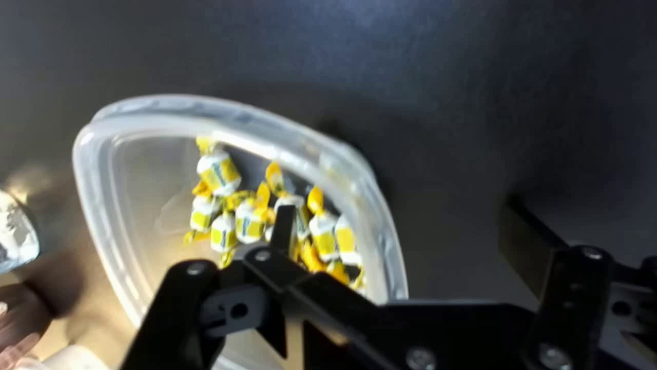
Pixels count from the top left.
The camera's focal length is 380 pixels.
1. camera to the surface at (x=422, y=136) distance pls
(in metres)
Around 0.166 metres.
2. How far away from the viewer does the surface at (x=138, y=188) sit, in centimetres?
Around 21.1 centimetres.
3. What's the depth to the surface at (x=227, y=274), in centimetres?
Around 11.5 centimetres.
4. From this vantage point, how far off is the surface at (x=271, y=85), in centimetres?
Around 18.8 centimetres.
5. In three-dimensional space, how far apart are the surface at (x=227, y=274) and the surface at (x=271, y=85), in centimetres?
Around 10.7 centimetres.
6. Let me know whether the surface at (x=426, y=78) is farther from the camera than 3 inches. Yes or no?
Yes.
